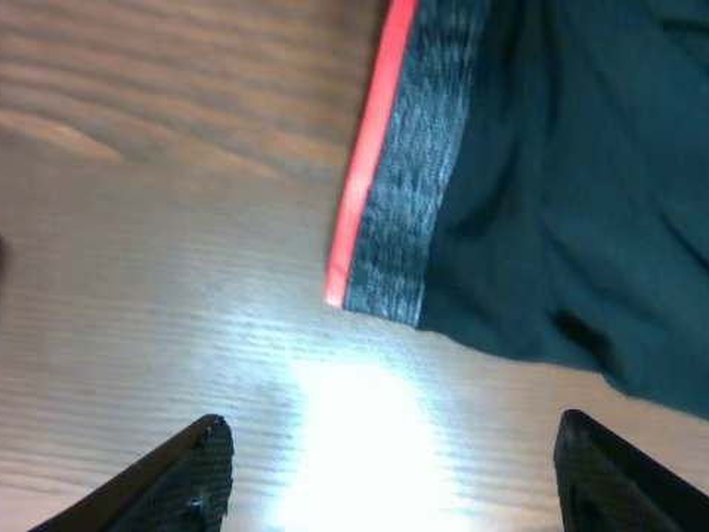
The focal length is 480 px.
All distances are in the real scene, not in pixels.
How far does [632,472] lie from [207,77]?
0.22m

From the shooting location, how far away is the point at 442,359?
0.827ft

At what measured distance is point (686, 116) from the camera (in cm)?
22.6

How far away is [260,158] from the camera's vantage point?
0.747 ft

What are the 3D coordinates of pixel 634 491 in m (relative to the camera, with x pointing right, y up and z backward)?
(0.040, -0.032, -0.065)

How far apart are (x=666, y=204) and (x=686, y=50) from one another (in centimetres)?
7.4

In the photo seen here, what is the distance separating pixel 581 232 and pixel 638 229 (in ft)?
0.10

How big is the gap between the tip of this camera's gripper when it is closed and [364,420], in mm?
171

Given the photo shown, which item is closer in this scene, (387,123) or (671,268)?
(387,123)

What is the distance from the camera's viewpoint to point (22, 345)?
0.804ft

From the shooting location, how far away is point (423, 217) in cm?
23.4

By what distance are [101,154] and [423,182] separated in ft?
0.49

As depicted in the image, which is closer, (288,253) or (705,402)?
(288,253)

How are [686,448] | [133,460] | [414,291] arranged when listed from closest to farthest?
1. [133,460]
2. [414,291]
3. [686,448]

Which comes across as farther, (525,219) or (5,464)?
(5,464)

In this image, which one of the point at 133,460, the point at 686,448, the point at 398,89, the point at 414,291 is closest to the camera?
the point at 133,460

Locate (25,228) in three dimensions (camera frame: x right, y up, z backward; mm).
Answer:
(-153, 18, -233)

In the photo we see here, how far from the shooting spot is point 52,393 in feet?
0.82

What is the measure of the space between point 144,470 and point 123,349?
0.613 ft

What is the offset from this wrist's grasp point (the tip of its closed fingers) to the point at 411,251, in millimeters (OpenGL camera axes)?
(24, 41, -143)

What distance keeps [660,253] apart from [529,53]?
0.407 ft

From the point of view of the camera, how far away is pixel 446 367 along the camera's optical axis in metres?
0.25

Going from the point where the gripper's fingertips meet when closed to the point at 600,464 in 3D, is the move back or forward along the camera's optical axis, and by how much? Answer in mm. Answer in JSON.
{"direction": "back", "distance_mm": 19}

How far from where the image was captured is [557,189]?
23.3cm

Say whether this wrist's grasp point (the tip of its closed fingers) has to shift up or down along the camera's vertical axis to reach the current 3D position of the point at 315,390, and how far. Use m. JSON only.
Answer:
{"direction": "down", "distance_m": 0.032}

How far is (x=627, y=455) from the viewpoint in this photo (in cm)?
7.1

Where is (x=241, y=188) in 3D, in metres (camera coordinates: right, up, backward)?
(-0.053, 0.037, -0.231)
